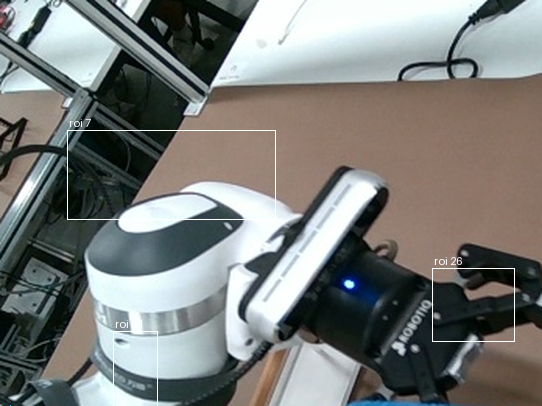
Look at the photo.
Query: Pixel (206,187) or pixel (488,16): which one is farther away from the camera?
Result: pixel (488,16)
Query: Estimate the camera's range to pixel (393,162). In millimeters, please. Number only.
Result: 796
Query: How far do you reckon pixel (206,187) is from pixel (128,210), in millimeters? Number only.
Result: 54
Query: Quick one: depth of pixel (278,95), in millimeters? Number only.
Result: 1081
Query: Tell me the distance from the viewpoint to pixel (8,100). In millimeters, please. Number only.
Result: 2294
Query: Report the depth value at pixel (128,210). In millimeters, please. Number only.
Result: 398
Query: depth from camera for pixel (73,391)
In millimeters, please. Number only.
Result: 441
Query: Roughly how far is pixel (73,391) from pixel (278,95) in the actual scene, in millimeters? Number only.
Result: 731
